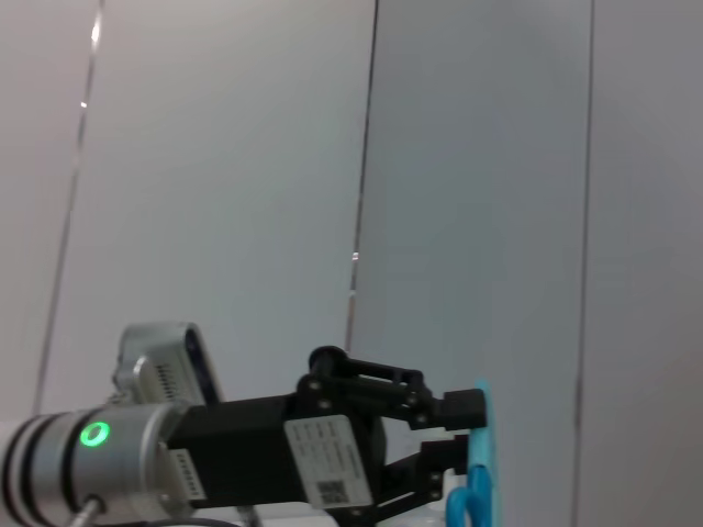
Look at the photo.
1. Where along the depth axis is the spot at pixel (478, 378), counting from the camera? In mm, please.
Approximately 759 millimetres
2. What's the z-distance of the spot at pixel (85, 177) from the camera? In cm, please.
Approximately 78.2 centimetres
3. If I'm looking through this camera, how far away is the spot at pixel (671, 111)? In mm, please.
Approximately 619 millimetres
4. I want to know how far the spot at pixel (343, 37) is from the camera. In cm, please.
Approximately 100.4 centimetres
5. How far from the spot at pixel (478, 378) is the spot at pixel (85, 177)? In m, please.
Approximately 0.511 metres
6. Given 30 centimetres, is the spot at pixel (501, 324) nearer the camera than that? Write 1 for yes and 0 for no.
0
